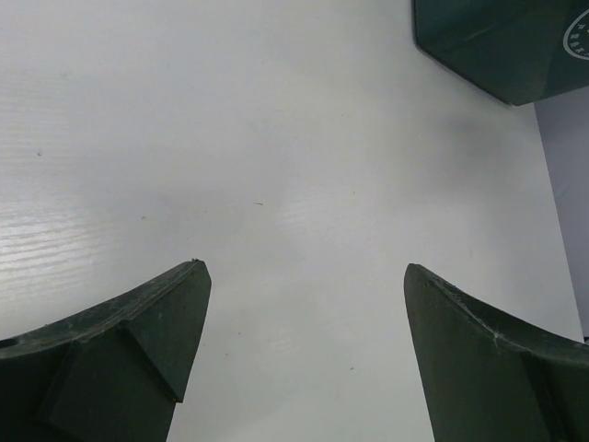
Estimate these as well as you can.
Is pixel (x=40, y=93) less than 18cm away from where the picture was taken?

no

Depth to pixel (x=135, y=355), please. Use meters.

0.094m

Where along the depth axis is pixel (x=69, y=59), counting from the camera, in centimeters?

26.5cm

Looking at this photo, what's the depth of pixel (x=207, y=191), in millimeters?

304mm

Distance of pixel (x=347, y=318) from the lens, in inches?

14.3in

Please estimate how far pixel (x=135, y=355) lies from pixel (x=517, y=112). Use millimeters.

712mm

